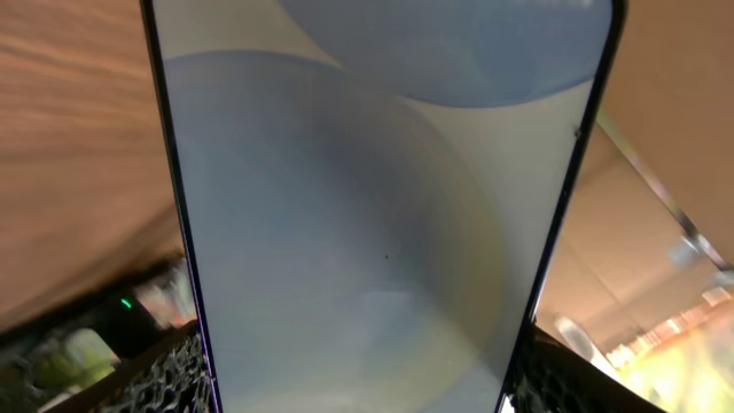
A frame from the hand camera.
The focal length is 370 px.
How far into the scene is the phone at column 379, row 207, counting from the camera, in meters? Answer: It's about 0.074 meters away.
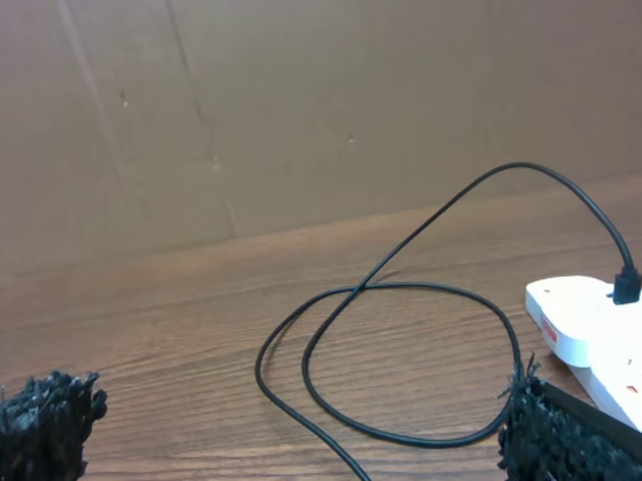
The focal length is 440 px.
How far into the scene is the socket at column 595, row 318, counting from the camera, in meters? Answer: It's about 0.290 meters away.
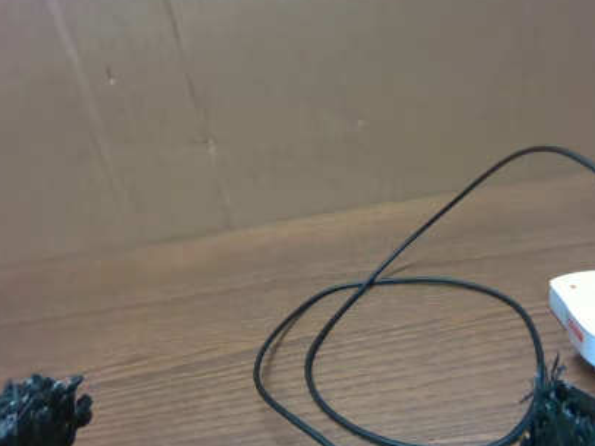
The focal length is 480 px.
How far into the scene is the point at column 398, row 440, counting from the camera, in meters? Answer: It's about 0.297 meters away.
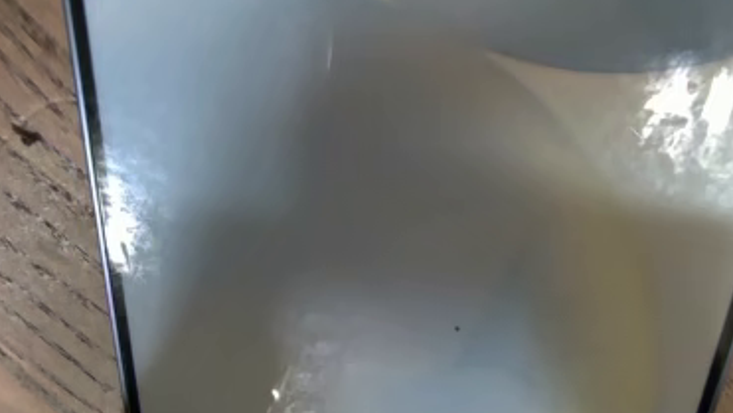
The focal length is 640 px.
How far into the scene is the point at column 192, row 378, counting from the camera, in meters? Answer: It's about 0.083 meters away.
